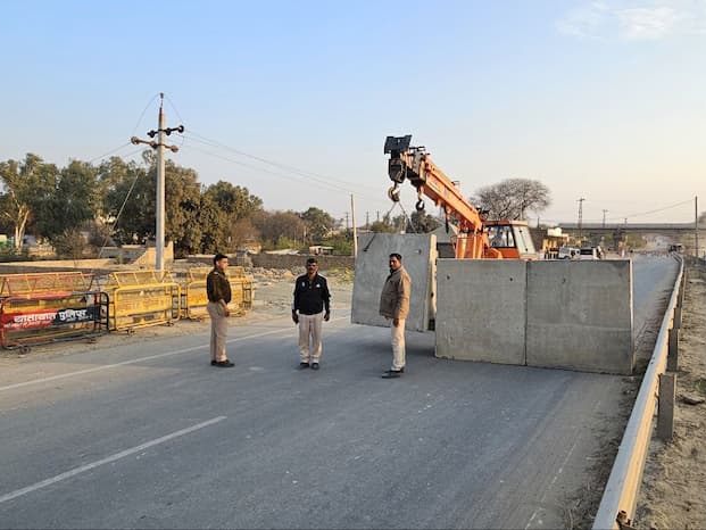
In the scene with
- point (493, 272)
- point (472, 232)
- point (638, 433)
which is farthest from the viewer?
point (472, 232)

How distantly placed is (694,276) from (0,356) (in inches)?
1631

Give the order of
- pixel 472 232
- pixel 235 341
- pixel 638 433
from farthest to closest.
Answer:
1. pixel 472 232
2. pixel 235 341
3. pixel 638 433

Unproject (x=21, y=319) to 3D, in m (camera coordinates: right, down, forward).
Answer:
(-6.06, 0.99, 10.62)

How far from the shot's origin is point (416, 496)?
4239mm

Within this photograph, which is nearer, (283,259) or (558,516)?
(558,516)

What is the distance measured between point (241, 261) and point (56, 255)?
38.8 feet

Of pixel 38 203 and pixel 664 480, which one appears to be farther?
pixel 38 203

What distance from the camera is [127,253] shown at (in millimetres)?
37503

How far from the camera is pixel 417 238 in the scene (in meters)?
10.3

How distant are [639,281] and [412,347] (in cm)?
2321

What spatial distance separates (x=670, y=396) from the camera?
5.11 m

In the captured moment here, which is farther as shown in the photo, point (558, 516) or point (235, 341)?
point (235, 341)

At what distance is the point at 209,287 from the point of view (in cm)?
923

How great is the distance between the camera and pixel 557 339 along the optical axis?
866 centimetres

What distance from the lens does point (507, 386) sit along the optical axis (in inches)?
299

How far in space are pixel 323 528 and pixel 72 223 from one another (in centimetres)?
5714

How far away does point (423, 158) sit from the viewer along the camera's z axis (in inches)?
431

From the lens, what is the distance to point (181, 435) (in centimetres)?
578

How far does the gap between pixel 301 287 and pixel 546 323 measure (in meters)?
4.03

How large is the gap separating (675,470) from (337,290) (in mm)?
20549

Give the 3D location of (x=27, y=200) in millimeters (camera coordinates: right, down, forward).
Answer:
(-30358, -6032, 54325)

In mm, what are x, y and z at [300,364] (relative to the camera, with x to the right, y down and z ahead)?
(-835, 1617, 9038)
